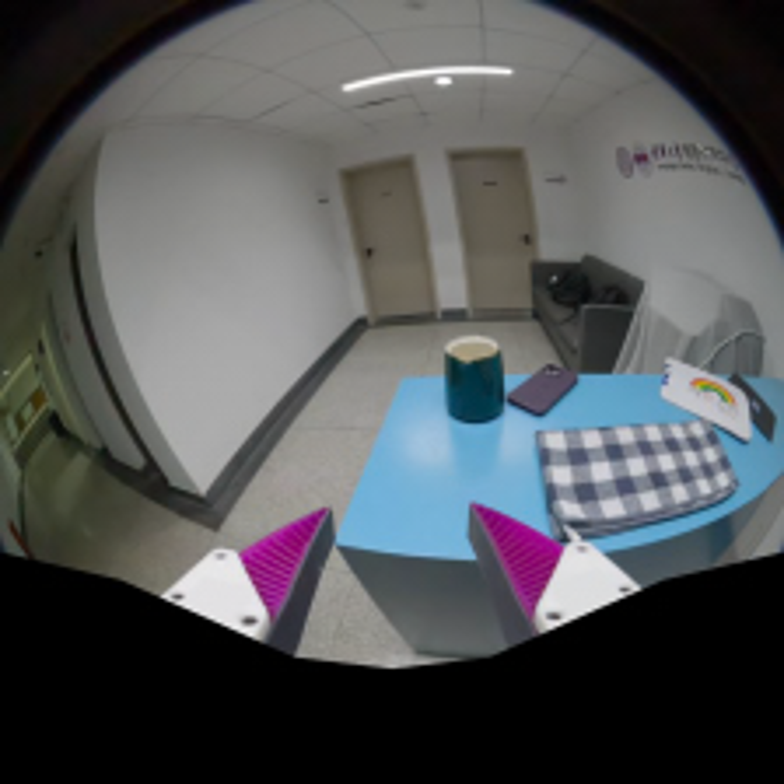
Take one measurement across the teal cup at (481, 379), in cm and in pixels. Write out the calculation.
True span ≈ 9.1 cm
Edges: (446, 379), (502, 379)
Span in the image = 502 − 446 = 56 px
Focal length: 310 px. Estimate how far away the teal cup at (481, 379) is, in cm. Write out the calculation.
Distance from the camera = focal length × true span ÷ span in the image = 310 × 9.1 ÷ 56 = 50.4 cm
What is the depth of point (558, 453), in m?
0.38
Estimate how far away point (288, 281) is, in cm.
255.1
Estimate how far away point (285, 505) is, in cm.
156.8
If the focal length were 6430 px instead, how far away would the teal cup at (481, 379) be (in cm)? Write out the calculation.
Distance from the camera = focal length × true span ÷ span in the image = 6430 × 9.1 ÷ 56 = 1044.9 cm
